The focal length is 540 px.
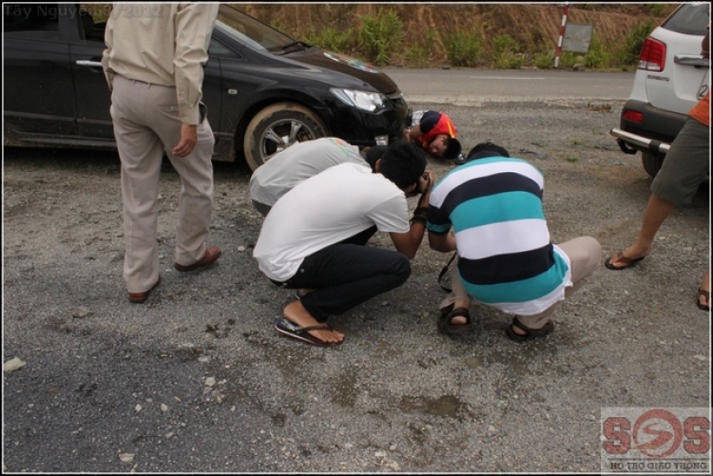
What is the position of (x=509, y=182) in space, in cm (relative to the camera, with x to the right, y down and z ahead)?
(70, -25, 249)

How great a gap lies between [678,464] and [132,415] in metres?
2.24

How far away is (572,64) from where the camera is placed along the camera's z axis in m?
13.7

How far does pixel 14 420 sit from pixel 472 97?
7.88m

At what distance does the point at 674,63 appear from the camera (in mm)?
4133

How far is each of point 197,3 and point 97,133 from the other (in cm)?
257

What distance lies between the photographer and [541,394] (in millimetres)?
2494

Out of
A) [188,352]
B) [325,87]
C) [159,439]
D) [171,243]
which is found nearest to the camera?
[159,439]

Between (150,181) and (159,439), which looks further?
(150,181)

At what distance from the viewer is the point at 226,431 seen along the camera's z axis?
2.23 meters

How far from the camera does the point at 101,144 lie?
4676 mm

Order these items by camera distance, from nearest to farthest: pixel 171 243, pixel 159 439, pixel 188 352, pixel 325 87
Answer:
pixel 159 439
pixel 188 352
pixel 171 243
pixel 325 87

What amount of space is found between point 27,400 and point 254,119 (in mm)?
2845

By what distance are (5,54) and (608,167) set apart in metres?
5.51

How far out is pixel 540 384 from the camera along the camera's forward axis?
2.56 meters

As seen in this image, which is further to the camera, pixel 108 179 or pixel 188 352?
pixel 108 179

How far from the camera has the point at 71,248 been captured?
141 inches

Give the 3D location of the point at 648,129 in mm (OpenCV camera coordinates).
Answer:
(2300, -853, 4285)

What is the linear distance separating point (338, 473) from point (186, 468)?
58cm

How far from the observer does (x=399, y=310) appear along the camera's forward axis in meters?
3.11

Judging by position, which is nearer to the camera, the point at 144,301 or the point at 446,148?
the point at 144,301

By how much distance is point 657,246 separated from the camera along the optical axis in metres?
3.91

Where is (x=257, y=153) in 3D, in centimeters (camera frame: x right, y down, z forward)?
(-84, -72, 463)
